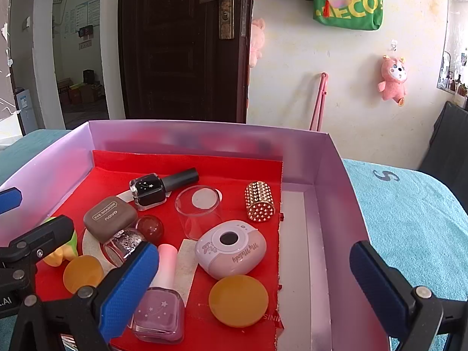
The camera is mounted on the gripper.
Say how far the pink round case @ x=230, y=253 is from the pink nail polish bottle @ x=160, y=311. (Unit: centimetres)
6 centimetres
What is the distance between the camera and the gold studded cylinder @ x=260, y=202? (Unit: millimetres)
202 millimetres
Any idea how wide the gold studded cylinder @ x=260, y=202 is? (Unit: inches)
1 inch
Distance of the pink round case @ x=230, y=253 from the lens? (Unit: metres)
0.15 metres
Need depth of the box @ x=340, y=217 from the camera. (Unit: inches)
7 inches
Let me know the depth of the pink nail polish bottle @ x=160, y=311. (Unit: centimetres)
12 centimetres
